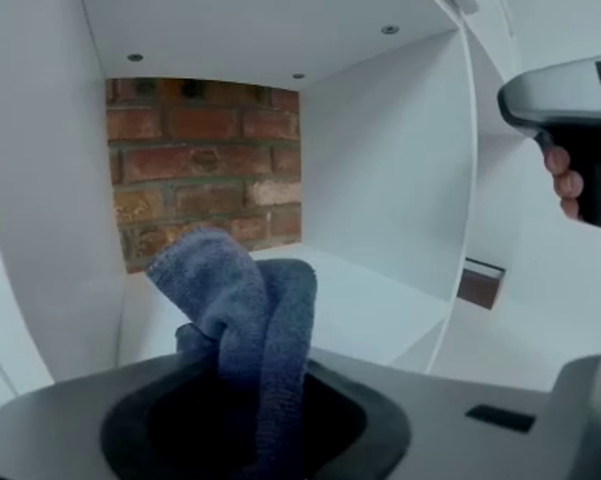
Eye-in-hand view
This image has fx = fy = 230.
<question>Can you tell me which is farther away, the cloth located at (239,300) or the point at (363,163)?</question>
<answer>point at (363,163)</answer>
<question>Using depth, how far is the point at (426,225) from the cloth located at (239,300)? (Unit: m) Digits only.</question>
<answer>0.183</answer>
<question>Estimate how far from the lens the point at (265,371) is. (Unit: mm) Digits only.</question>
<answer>82</answer>
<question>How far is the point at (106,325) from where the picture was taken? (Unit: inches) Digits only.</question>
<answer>4.4</answer>
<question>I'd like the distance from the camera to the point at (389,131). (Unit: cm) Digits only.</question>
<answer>21.4</answer>
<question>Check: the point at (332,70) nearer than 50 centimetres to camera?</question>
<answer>yes</answer>
